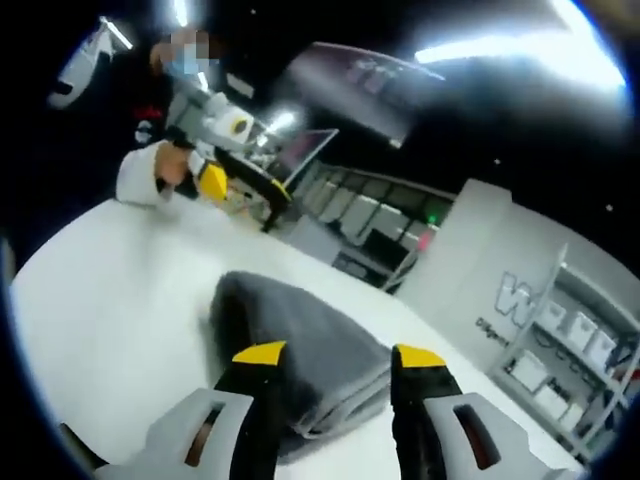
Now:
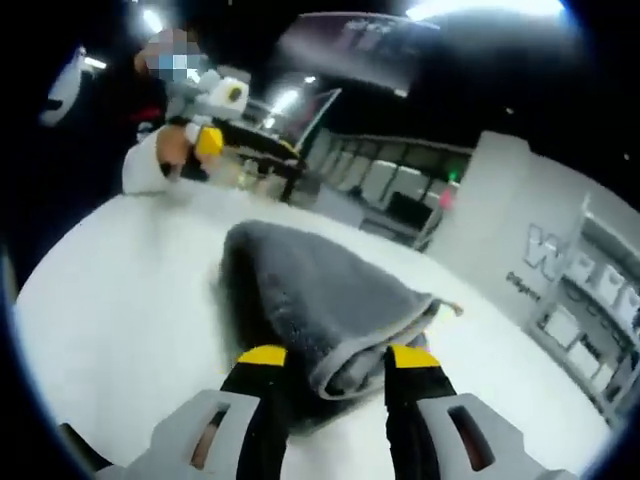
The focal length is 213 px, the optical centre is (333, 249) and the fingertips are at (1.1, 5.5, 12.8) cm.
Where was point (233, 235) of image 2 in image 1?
[225, 281]
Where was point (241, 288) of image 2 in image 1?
[231, 334]
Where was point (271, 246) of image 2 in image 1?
[263, 303]
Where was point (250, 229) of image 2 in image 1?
[242, 279]
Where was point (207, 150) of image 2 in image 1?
[209, 191]
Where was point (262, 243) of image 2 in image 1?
[255, 298]
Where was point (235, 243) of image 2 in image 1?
[227, 290]
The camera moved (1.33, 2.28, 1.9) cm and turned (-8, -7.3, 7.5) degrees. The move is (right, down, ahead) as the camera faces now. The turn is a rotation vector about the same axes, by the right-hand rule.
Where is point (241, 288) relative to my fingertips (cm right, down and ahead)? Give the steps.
Same point in image 1: (231, 334)
Lens distortion: too large to triangulate
Depth ≈ 17.2 cm
Right of the camera ≈ -8.1 cm
Down from the camera ≈ 3.4 cm
Offset = (right, down, depth) − fingertips = (-8.1, 3.4, 17.2) − (1.1, 5.5, 12.8) = (-9.2, -2.1, 4.4) cm
Is that point where the fingertips would close? no
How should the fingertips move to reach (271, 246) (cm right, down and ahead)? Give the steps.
Same point in image 1: (263, 303)
Lens distortion: too large to triangulate
Depth ≈ 15.0 cm
Right of the camera = (x − centre x) × depth / focal length = (271 − 333) × 15.0 / 213 = -4.4 cm
Down from the camera = (y − centre y) × depth / focal length = (246 − 249) × 15.0 / 213 = -0.2 cm
Offset = (right, down, depth) − fingertips = (-4.4, -0.2, 15.0) − (1.1, 5.5, 12.8) = (-5.5, -5.7, 2.2) cm
Is that point where the fingertips would close? no
